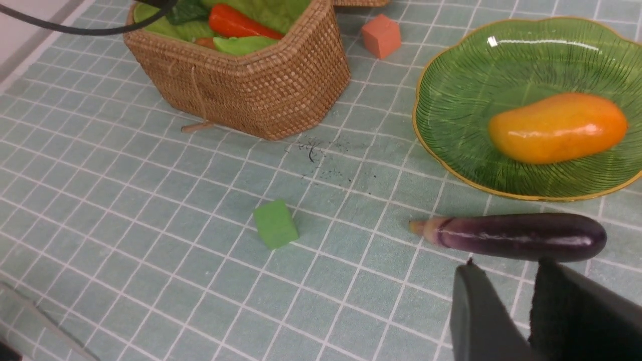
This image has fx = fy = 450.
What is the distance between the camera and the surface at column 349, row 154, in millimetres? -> Roughly 535 mm.
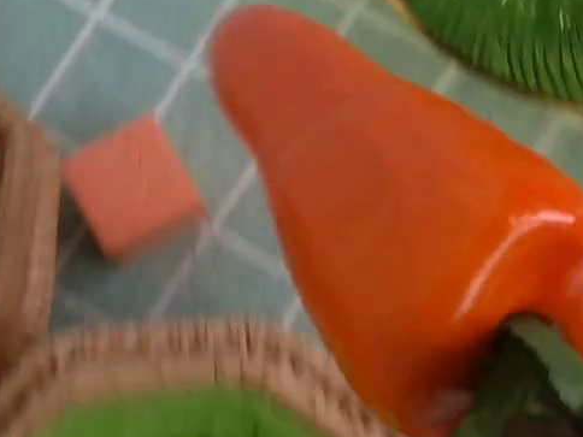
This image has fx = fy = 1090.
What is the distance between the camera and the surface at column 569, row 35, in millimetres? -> Roughly 358 mm.
